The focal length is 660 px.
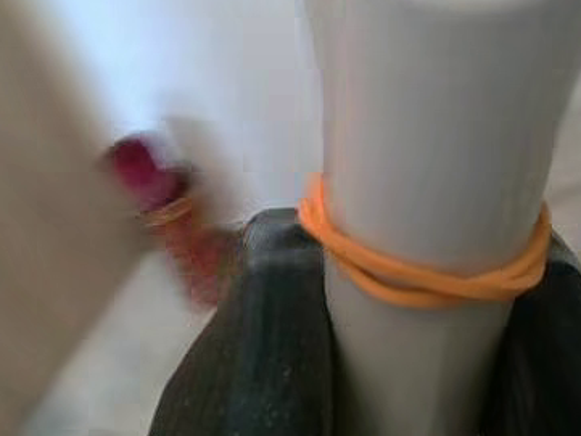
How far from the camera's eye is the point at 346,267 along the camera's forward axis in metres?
0.062

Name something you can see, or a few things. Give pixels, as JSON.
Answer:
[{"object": "orange rubber band", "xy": [420, 274]}, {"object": "broom handle", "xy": [435, 135]}]

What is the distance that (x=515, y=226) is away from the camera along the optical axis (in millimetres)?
60

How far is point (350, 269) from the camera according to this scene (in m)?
0.062

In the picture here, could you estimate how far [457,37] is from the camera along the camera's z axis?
70mm

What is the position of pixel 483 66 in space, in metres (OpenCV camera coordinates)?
(0.022, -0.017, 0.072)

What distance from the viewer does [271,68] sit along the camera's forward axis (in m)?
0.872

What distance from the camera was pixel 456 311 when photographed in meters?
0.062

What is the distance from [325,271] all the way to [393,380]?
0.53 inches

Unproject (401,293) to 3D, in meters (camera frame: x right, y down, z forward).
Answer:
(0.010, 0.007, 0.060)

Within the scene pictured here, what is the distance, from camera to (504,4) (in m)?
0.068

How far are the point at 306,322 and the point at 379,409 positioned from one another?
15mm

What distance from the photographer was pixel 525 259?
2.43 inches

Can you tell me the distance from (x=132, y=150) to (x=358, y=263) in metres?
0.922

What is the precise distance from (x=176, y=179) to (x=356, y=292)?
3.032 feet
